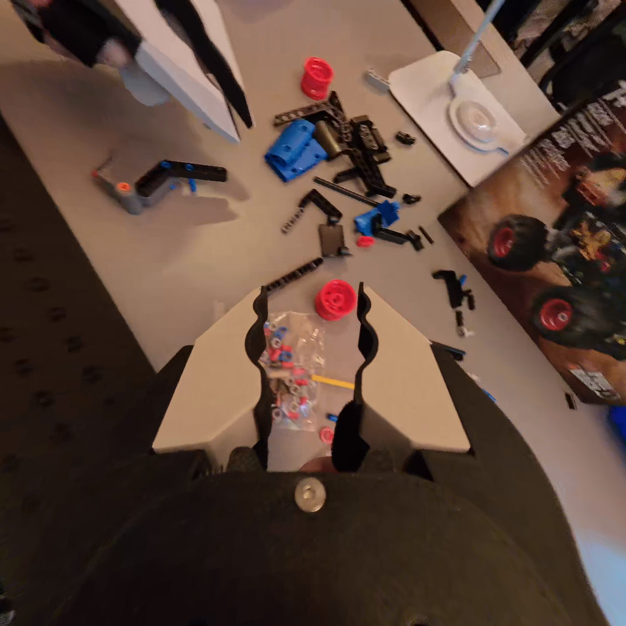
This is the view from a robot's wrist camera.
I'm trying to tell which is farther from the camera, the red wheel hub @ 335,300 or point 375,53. Point 375,53, it's more distant.
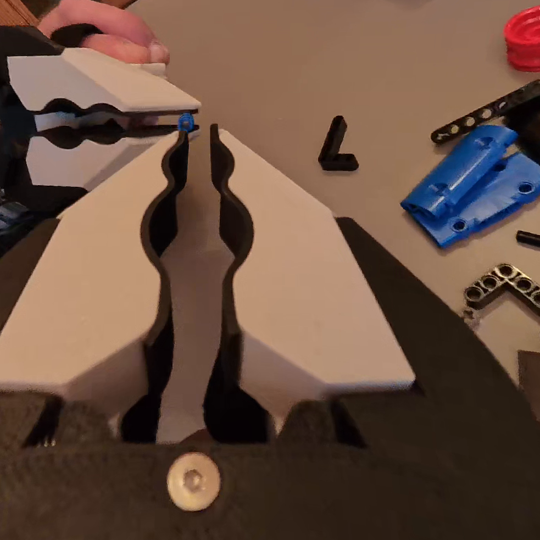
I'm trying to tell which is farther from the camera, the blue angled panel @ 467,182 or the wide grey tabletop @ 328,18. The wide grey tabletop, it's more distant.
